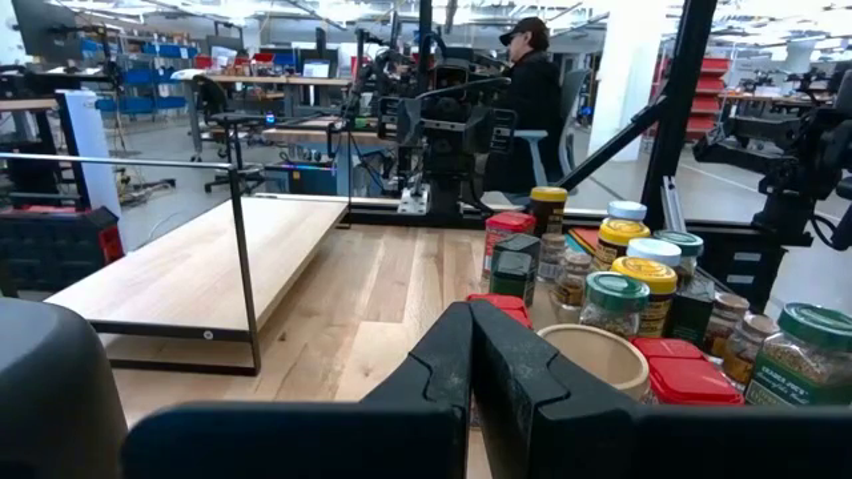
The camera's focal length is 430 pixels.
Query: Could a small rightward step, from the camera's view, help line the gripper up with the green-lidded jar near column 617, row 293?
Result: yes
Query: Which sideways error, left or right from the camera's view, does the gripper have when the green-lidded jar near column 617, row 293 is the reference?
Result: left
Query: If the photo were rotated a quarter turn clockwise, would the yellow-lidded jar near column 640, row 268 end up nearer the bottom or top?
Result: bottom
